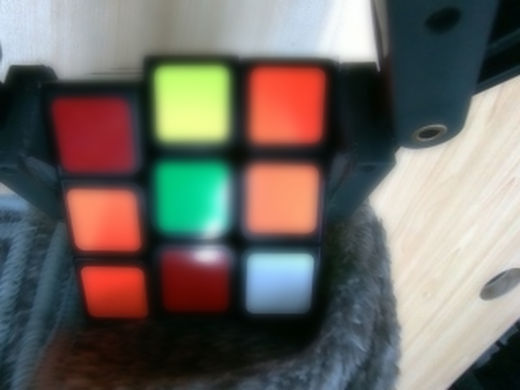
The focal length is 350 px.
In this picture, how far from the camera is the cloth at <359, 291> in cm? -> 10.3 centimetres
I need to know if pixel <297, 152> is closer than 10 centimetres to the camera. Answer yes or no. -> yes
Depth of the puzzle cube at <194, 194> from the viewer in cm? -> 8.3 centimetres
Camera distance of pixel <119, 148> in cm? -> 7.7 centimetres
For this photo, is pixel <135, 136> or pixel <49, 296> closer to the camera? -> pixel <135, 136>
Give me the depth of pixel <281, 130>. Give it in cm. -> 8.1 centimetres
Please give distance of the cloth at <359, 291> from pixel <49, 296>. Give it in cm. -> 8.9 centimetres
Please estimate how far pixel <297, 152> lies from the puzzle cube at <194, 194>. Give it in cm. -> 2.6 centimetres
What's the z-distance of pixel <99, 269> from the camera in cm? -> 8.7 centimetres
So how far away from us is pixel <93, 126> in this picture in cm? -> 7.5 centimetres
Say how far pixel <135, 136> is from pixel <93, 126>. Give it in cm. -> 1.0 centimetres
